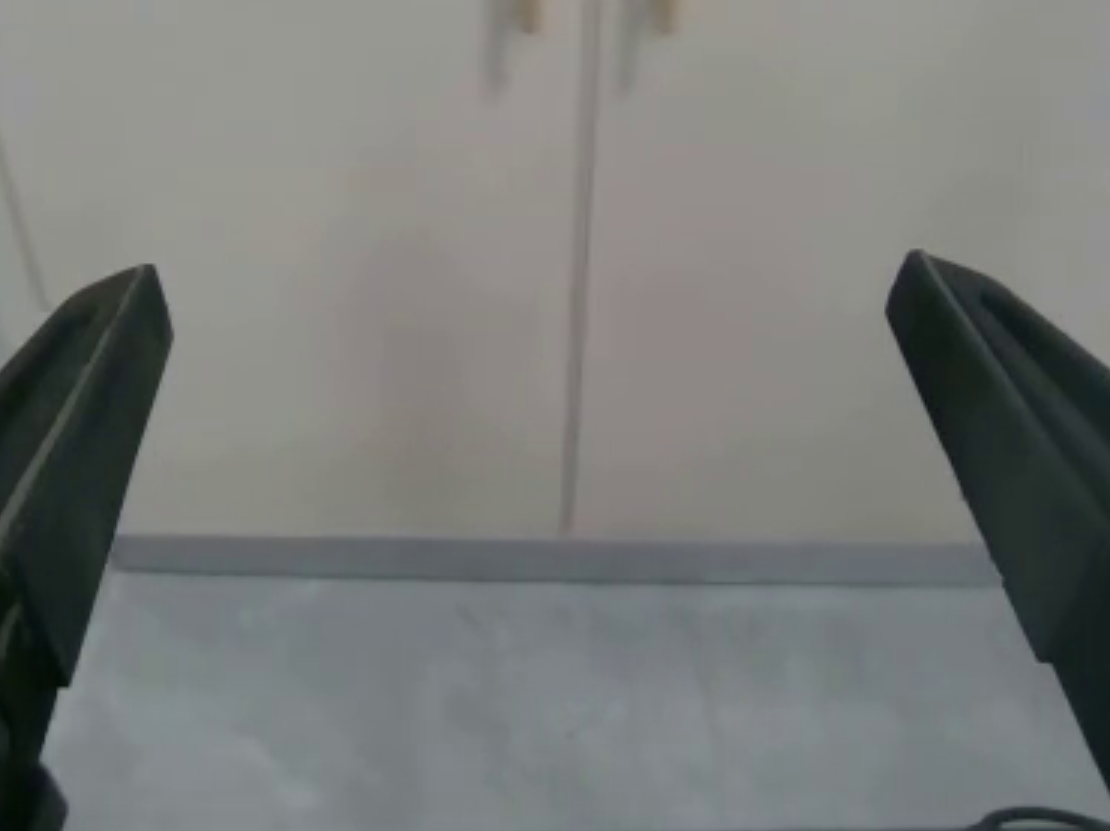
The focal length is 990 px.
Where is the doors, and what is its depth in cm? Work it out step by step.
Location: (403, 175)
Edge pixels: (10, 160), (574, 160)
Apparent size = 574 - 10 = 564 px
Physical size ≈ 39.2 cm
Depth = focal length · physical size / apparent size = 990 · 39.2 / 564 = 68.8 cm
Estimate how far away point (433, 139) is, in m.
0.66
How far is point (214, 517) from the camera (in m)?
0.87
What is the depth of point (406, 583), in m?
0.96
